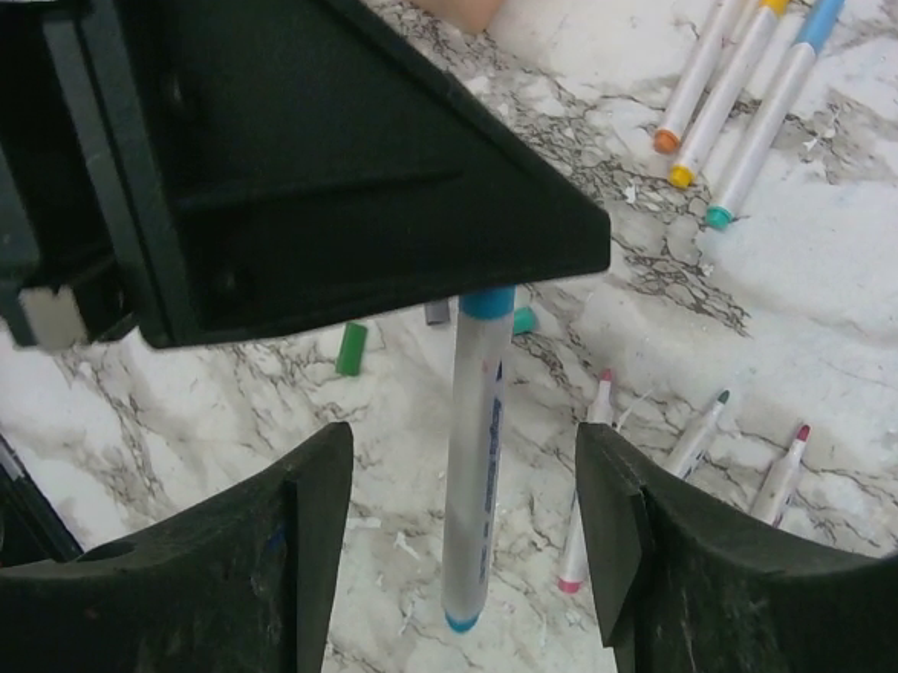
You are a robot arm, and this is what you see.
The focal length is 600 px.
[request] Poking the white pen located at column 719, row 104 so it moves away from the image's vertical centre line: right or left side?
[reply] left
[request] If the arms must not cross, with one working from the image's left and the other from its right, which object goes to the right arm, the green cap located at column 348, row 364 or the small blue pen cap located at column 820, row 16?
[reply] the small blue pen cap
[request] For a person standing opposite the camera and facing it, which side of the white pen located at column 719, row 104 is the green cap located at column 348, row 364 on from their point of view, right or left?
[reply] right
[request] Suppose the small blue pen cap located at column 820, row 16 gets flicked horizontally so it leaves the picture as soon as possible. Does it go right or left?
[reply] right
